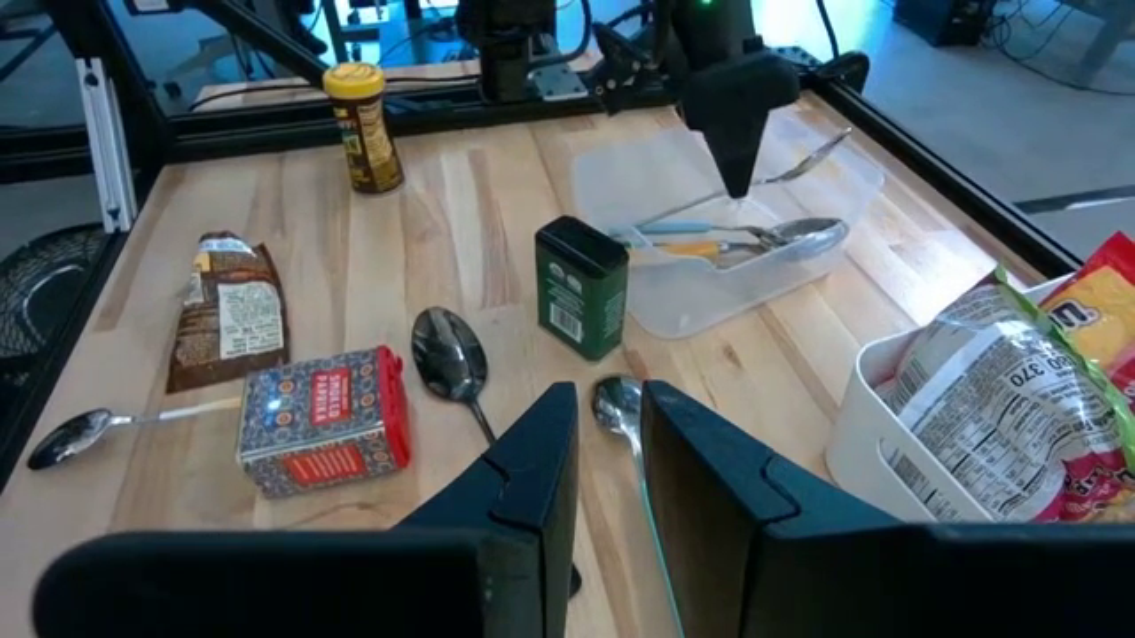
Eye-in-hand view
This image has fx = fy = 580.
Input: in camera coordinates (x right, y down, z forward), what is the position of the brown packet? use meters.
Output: (-0.238, -0.004, 0.405)
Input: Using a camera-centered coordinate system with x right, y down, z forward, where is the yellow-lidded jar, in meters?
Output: (-0.174, -0.161, 0.487)
